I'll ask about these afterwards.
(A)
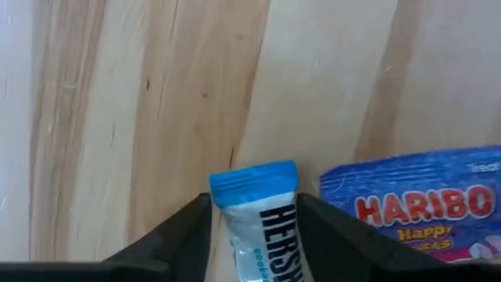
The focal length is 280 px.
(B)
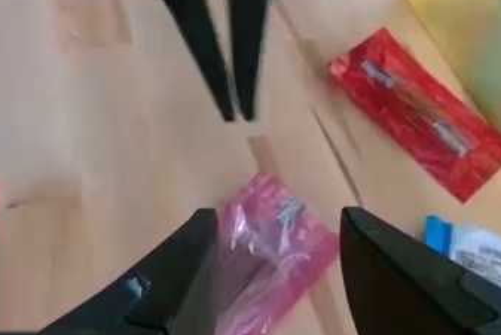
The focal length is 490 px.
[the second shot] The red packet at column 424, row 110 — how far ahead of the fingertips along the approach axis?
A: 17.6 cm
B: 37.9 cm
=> A
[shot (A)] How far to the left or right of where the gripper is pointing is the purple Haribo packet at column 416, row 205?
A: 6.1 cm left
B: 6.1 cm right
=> B
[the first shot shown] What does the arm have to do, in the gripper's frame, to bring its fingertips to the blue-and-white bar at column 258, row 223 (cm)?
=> 0.0 cm right, 0.0 cm down, 1.3 cm back
